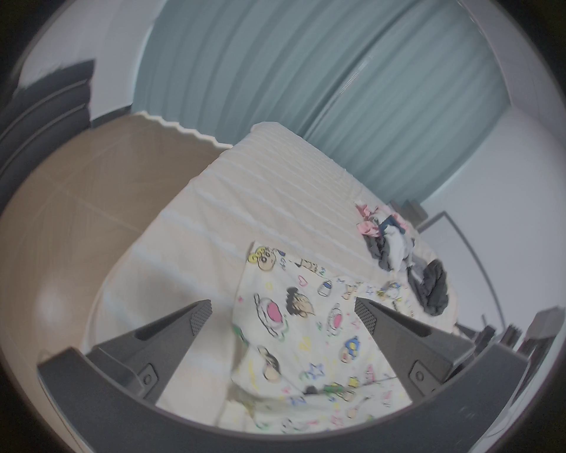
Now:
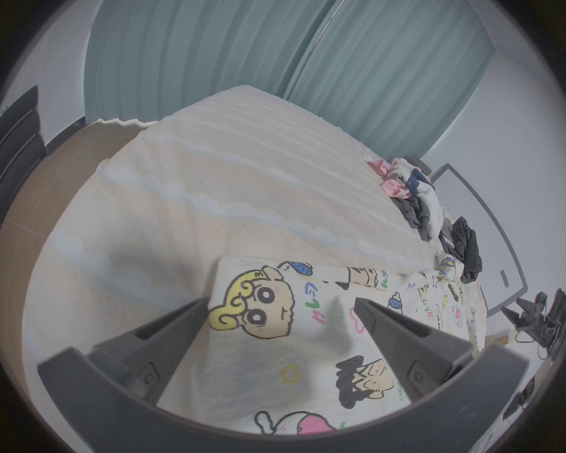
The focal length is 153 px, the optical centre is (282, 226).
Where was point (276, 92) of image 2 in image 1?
[298, 131]
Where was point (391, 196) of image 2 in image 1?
[363, 233]
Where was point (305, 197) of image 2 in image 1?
[292, 225]
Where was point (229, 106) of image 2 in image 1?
[261, 153]
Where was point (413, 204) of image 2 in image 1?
[379, 241]
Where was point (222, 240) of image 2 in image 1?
[254, 235]
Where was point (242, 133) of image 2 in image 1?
[267, 181]
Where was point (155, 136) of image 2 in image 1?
[221, 175]
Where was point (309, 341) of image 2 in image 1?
[277, 274]
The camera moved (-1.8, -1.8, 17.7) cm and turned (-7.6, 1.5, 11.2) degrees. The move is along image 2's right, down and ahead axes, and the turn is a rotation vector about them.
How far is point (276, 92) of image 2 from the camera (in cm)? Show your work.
Match in image 1: (298, 131)
Lens distortion: too large to triangulate
Depth ~ 83.5 cm
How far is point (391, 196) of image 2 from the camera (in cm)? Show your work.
Match in image 1: (363, 233)
Lens distortion: too large to triangulate
Depth ~ 36.4 cm
